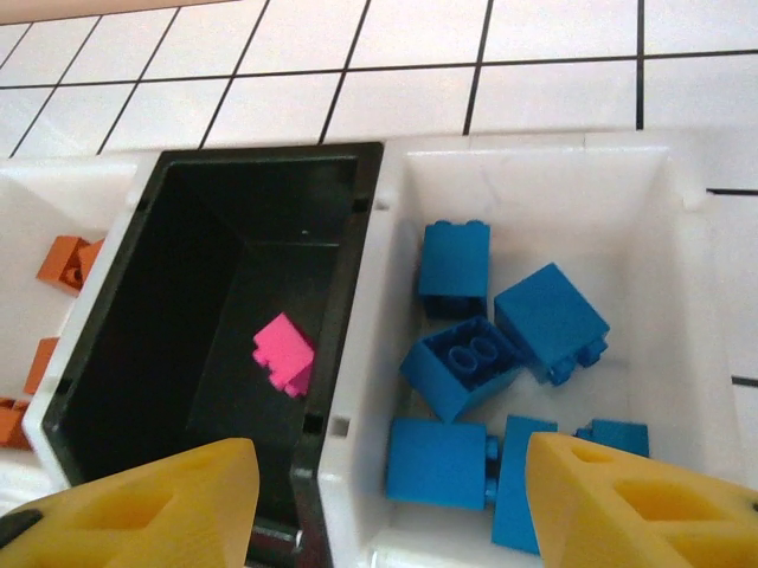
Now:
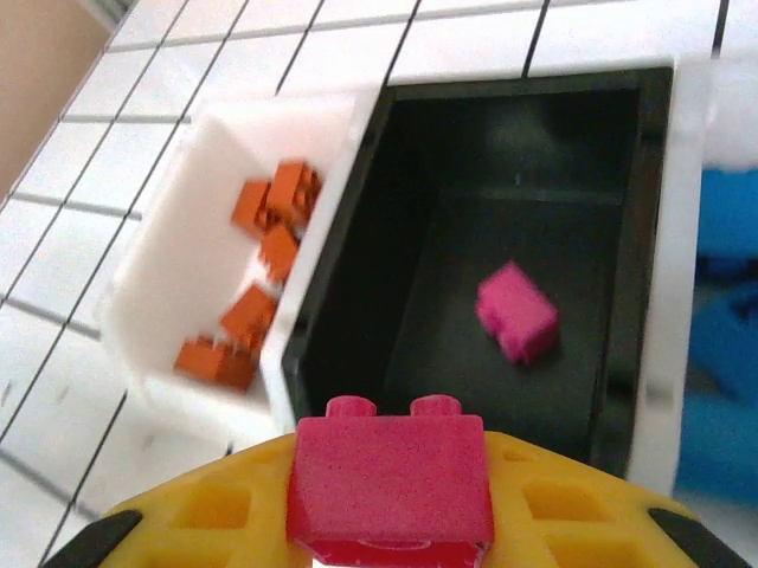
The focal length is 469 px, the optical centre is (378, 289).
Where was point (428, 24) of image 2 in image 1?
[246, 82]
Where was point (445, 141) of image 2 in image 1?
[226, 201]
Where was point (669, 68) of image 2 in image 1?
[380, 142]
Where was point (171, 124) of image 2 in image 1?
out of view
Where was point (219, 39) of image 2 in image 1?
[51, 86]
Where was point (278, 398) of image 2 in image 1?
[46, 456]
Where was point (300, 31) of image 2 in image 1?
[131, 81]
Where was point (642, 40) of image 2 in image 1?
[417, 104]
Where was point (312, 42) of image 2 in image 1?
[140, 94]
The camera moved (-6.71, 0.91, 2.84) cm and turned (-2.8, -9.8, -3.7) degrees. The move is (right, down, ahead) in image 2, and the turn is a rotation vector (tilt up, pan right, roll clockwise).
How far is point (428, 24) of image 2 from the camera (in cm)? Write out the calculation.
Match in image 1: (246, 82)
Lens distortion: small
With the camera's turn undone = (246, 82) rotated by (2.8, 9.8, 3.7) degrees = (341, 55)
Parallax in x = 341 − 428 = -87 px
Pixels from centre = 341 − 378 = -37 px
Depth = (focal length × move right − pixels from centre × move ahead) ÷ parallax = (469 × (-6.71) − (-37) × 2.84) ÷ (-87) = (-3146.99 − (-105.08)) ÷ (-87) = -3041.91 ÷ (-87) = 35.0 cm
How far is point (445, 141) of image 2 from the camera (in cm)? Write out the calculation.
Match in image 1: (226, 201)
Lens distortion: small
With the camera's turn undone = (226, 201) rotated by (2.8, 9.8, 3.7) degrees = (316, 174)
Parallax in x = 316 − 445 = -129 px
Pixels from centre = 316 − 378 = -62 px
Depth = (focal length × move right − pixels from centre × move ahead) ÷ parallax = (469 × (-6.71) − (-62) × 2.84) ÷ (-129) = (-3146.99 − (-176.08)) ÷ (-129) = -2970.91 ÷ (-129) = 23.0 cm
